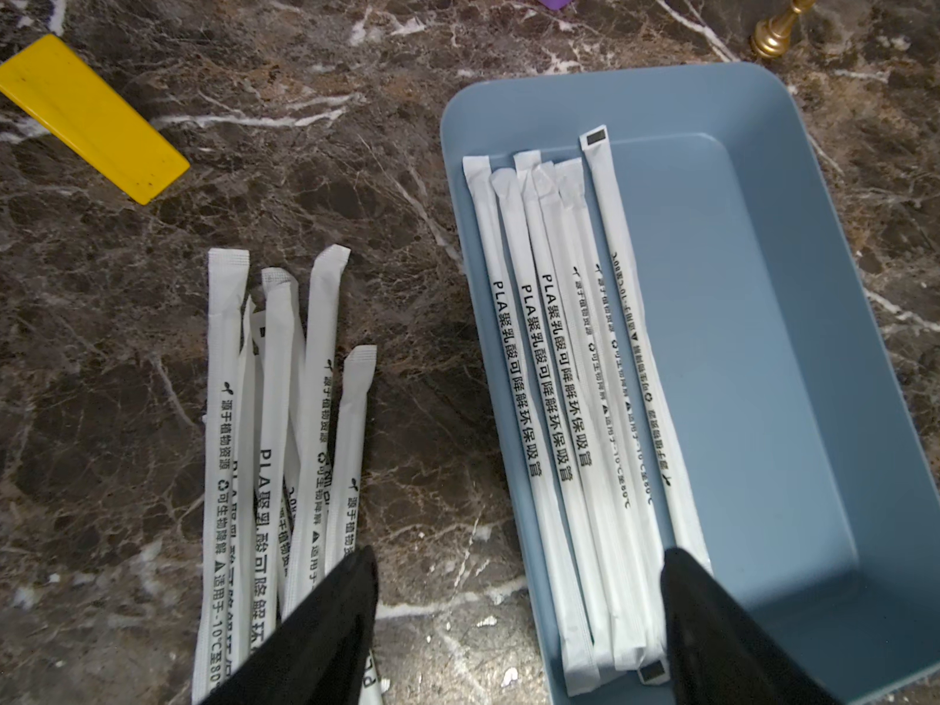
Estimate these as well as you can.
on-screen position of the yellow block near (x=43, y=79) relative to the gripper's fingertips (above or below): Above.
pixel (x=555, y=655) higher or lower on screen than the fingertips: Lower.
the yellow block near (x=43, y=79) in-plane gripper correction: 18.8 centimeters to the left / 10.5 centimeters up.
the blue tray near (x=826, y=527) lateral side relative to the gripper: Right.
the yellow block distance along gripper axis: 12.5 centimeters.
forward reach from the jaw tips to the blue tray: 8.0 centimeters.
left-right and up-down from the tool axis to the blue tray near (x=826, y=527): 16.5 centimeters to the right / 8.5 centimeters down.
